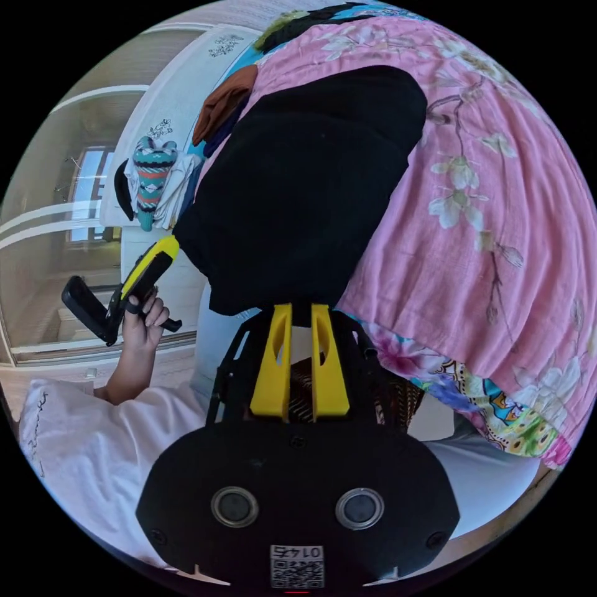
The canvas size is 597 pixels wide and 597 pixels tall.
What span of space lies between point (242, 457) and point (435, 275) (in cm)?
18.3

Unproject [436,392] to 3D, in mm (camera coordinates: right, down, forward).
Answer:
(212, 133, 190)

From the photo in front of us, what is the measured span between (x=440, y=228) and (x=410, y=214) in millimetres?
33

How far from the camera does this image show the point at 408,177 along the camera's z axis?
0.427 feet

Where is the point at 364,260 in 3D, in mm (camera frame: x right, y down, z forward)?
(76, -47, 181)

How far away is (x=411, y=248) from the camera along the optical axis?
0.465 feet

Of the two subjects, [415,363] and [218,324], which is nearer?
[415,363]

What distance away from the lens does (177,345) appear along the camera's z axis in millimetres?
1718

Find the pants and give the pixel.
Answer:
[311, 180]

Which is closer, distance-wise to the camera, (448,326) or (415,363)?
(448,326)

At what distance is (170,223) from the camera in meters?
0.701

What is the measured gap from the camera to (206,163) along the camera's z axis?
20.45 inches

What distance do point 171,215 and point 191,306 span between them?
4.205 ft

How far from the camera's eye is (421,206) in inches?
4.95

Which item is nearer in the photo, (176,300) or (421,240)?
(421,240)

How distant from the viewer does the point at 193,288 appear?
1661 mm

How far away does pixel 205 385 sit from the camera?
0.365 meters

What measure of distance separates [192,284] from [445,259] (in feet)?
6.350
